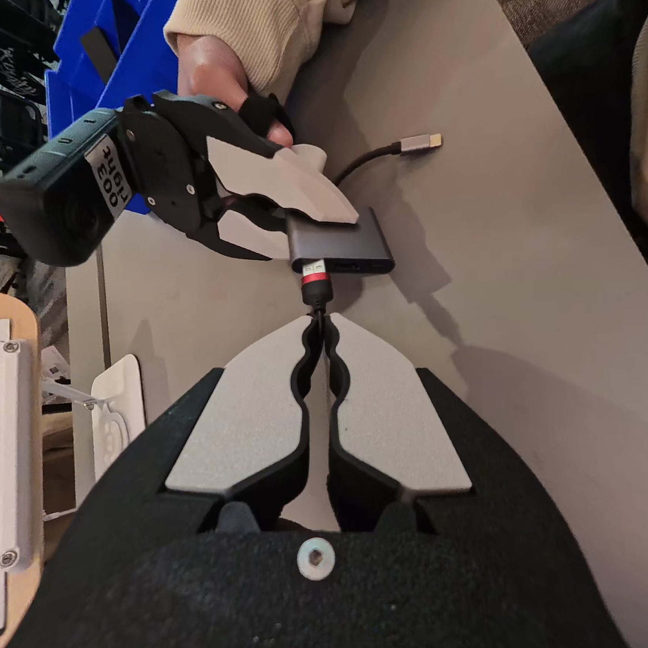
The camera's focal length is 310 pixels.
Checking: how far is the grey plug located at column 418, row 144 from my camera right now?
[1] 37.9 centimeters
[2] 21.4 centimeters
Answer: 2
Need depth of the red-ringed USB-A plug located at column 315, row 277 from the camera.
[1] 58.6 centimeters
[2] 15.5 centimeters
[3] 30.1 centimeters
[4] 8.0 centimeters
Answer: 2
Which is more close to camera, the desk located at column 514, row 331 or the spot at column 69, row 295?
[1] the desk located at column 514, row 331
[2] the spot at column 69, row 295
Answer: 1
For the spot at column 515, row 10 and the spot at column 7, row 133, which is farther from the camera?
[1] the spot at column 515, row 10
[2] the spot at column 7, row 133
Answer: 2
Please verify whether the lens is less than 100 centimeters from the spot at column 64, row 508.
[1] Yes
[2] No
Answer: 2
